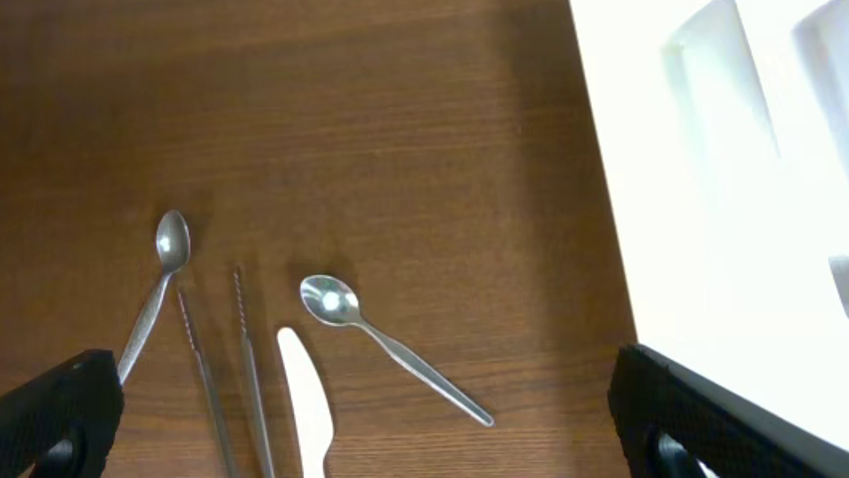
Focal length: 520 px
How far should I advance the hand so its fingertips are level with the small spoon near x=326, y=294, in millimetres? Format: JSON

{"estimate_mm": 198}

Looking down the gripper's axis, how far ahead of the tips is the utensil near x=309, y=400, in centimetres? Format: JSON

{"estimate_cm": 16.2}

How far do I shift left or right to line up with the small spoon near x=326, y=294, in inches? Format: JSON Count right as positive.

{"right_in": -1.1}

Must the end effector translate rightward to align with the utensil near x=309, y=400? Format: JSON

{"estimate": false}

